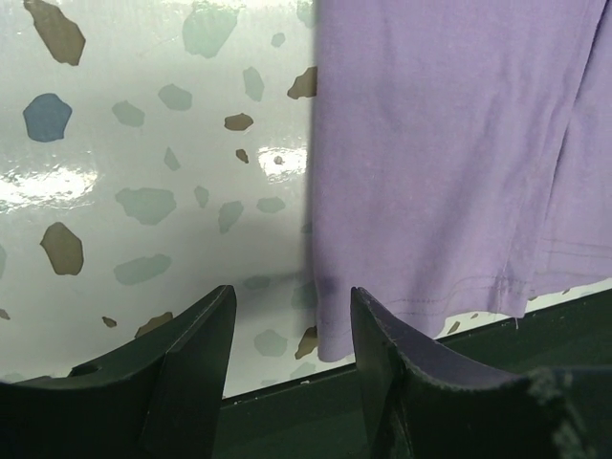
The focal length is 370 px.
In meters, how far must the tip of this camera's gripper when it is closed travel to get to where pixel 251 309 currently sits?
0.029

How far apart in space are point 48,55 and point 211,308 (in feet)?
0.297

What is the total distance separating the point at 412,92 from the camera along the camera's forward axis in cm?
15.6

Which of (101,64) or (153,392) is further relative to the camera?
(101,64)

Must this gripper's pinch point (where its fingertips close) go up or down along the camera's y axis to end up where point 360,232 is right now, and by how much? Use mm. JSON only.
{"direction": "up", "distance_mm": 24}

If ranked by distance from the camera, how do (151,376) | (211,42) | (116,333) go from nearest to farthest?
(151,376), (211,42), (116,333)

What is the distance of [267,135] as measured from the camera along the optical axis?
142 millimetres

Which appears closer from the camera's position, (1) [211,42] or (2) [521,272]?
(1) [211,42]

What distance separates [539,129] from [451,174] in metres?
0.055

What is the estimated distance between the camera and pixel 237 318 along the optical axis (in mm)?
167

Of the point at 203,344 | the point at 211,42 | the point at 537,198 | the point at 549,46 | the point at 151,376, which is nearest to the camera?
the point at 151,376

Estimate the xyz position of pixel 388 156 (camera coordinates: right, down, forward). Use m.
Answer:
(0.033, -0.033, 0.163)

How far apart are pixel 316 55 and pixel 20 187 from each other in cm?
11.1

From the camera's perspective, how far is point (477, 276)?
20.4 centimetres

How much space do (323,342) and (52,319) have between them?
11.1cm

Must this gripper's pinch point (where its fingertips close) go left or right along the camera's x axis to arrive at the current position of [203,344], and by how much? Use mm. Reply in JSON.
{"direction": "left", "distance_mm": 22}

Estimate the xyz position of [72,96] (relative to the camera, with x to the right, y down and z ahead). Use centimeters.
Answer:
(-7.6, -4.3, 11.6)

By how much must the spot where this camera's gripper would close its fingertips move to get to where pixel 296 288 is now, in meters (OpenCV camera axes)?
(0.001, 0.001, 0.025)

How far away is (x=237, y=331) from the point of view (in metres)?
0.169

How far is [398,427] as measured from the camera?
0.073 meters

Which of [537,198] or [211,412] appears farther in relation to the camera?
[537,198]

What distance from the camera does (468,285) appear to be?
0.204 m

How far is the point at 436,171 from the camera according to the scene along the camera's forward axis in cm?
17.4

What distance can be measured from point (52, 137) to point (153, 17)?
50mm

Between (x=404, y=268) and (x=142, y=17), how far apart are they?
5.85 inches

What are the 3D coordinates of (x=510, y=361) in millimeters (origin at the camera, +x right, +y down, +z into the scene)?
(132, 86, 247)

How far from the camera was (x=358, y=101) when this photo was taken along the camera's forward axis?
0.489 feet
